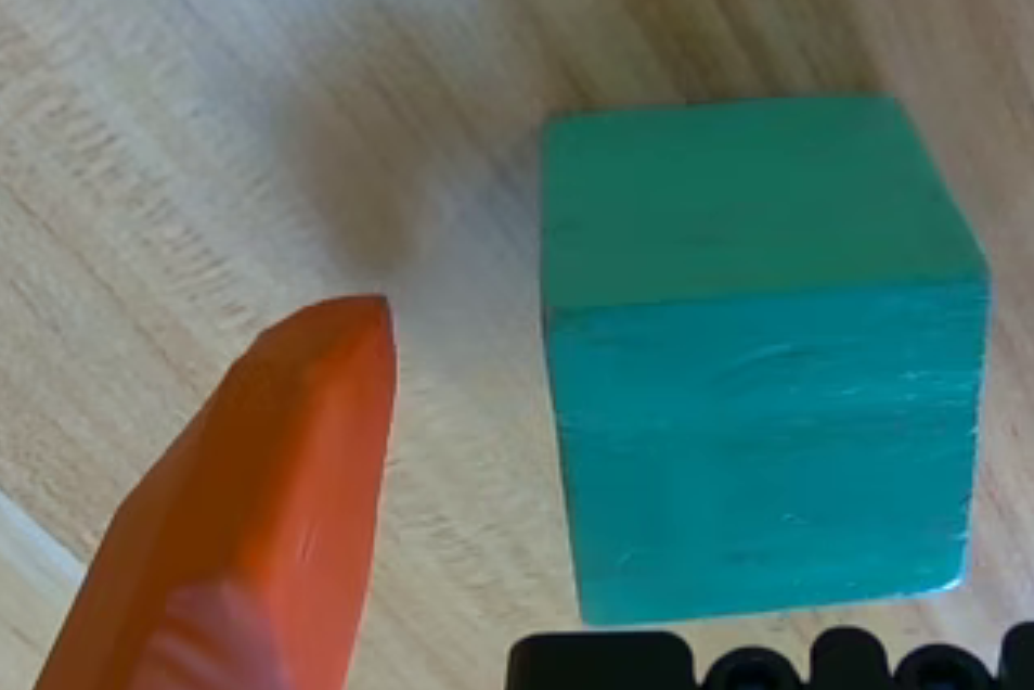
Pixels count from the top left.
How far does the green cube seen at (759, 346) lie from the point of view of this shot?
0.115 metres

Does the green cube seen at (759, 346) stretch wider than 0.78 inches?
yes

